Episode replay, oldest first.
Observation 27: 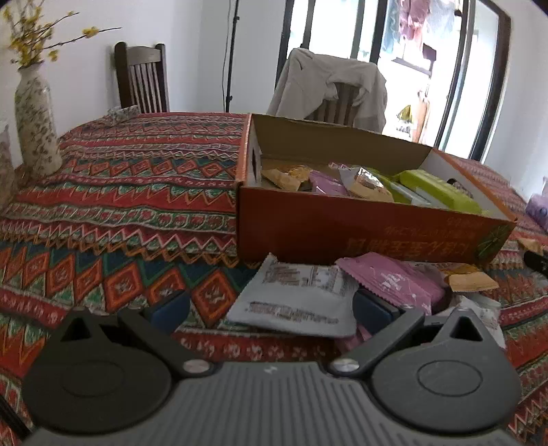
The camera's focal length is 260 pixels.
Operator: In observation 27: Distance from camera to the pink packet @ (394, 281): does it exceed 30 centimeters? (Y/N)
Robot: N
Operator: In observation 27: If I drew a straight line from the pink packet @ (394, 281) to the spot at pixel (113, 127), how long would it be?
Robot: ~63.3 centimeters
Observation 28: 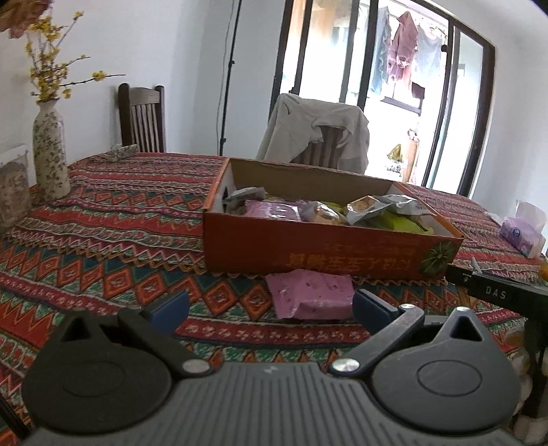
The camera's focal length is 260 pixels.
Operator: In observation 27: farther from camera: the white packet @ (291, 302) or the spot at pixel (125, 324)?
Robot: It would be the white packet @ (291, 302).
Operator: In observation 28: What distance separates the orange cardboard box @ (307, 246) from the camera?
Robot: 26.0 centimeters from the camera.
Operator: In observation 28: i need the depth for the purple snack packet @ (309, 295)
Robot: 21.6 centimeters from the camera.
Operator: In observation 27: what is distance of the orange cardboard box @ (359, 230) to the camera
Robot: Somewhere near 19.5 centimeters.
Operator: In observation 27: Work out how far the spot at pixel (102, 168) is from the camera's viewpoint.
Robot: Roughly 32.2 centimeters from the viewpoint.
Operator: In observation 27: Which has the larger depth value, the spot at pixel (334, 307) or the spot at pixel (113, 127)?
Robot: The spot at pixel (113, 127), by depth.
